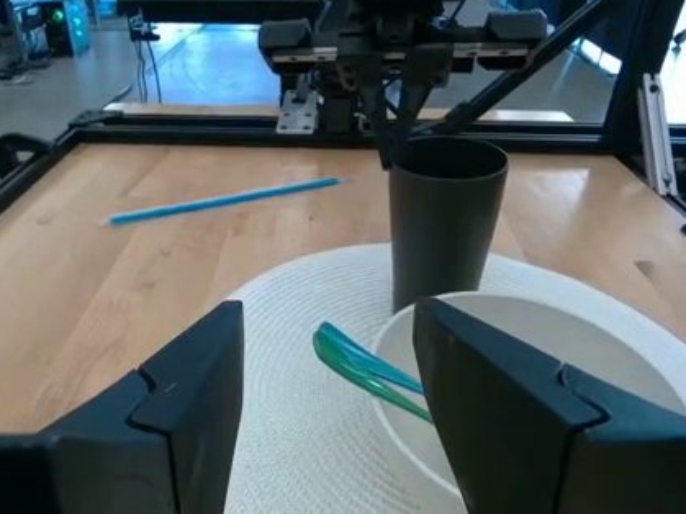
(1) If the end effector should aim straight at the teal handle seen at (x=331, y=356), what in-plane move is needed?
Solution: 1.6 centimetres to the right, 9.0 centimetres down
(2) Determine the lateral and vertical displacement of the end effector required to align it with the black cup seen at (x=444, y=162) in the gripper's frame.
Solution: 10.9 centimetres to the right, 3.2 centimetres down
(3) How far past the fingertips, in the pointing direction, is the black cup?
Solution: 27.4 centimetres
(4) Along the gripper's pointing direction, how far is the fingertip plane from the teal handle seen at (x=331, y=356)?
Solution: 12.1 centimetres
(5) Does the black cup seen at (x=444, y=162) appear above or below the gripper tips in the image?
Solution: above
